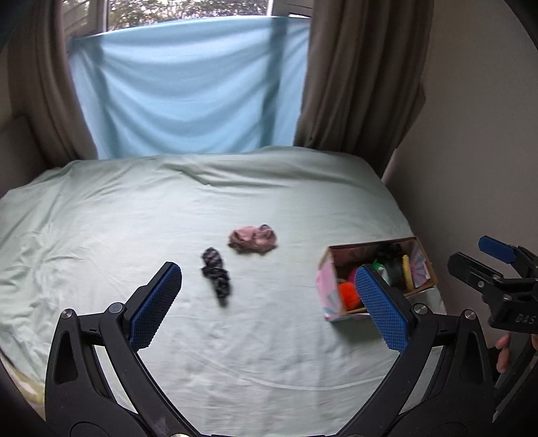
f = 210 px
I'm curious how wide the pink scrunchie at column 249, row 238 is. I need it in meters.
I'd say 0.069 m.
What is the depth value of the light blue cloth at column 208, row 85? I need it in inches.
32.4 in, roughly.
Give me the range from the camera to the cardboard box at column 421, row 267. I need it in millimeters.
About 470 mm.
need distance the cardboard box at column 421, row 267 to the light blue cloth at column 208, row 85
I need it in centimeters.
Somewhere around 110.5 cm.
